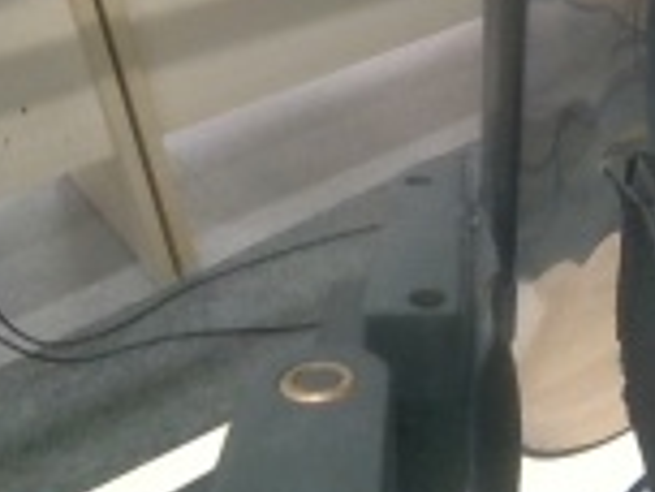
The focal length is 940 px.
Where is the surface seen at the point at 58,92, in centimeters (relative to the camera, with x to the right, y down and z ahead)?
(-34.7, -20.3, 127.7)

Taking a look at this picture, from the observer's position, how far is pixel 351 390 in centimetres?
7.3

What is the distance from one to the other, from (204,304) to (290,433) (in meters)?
1.410

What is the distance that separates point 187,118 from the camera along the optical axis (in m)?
1.409

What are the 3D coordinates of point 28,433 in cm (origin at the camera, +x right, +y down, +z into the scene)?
(-38.5, 24.3, 131.2)

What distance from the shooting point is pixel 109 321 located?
4.828ft

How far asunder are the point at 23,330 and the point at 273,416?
1.489 m

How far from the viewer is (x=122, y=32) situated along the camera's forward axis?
1.291m

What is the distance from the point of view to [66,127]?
4.291ft

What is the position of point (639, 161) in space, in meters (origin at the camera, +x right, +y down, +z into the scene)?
(0.037, -0.010, 0.107)

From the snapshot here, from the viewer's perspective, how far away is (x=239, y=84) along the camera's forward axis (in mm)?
1422

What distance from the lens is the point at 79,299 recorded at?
152.4 cm

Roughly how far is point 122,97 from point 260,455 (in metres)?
1.311

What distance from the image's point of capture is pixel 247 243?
1588 millimetres

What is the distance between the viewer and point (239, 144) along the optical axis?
6.062 ft
